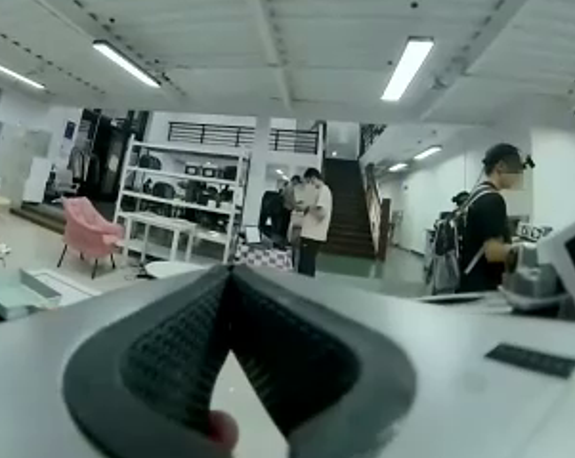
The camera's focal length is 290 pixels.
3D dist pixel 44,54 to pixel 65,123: 6.3 ft
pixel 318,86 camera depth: 11.8 ft
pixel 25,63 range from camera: 9.8 ft
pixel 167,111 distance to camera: 14.2 ft
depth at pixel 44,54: 9.1 ft
